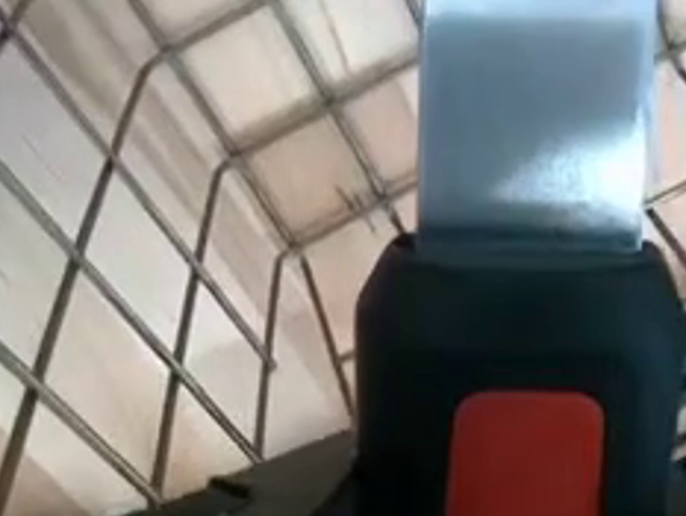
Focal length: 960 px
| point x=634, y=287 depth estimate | 8 cm. |
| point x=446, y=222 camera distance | 8 cm. |
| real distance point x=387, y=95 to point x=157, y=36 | 5 cm. |
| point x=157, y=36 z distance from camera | 21 cm. |
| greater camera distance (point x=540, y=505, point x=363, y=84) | Point x=363, y=84. |
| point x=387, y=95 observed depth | 22 cm. |
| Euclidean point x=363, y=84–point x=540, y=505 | 15 cm. |
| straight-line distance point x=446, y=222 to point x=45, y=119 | 15 cm. |
